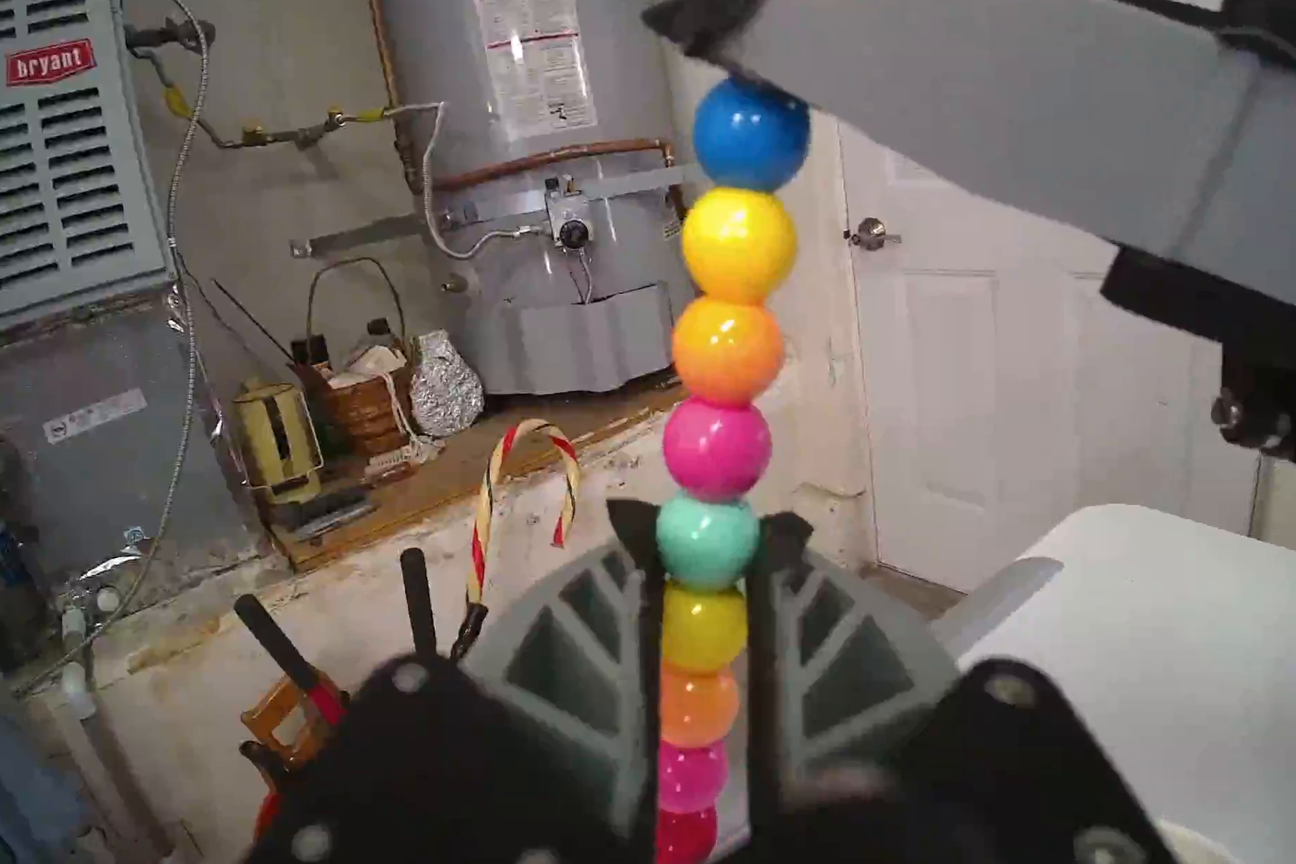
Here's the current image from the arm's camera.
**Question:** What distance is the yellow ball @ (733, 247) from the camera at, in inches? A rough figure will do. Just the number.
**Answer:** 4

